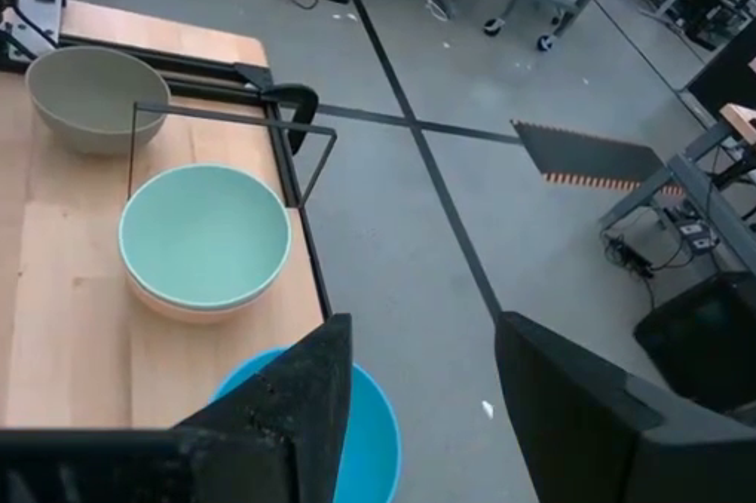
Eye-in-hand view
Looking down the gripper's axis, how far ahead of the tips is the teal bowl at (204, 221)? 366mm.
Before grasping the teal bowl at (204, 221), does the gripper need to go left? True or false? True.
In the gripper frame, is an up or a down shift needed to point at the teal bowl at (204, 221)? Down.
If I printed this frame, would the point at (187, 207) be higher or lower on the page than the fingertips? Higher.
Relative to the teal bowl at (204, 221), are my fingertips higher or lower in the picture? Lower.
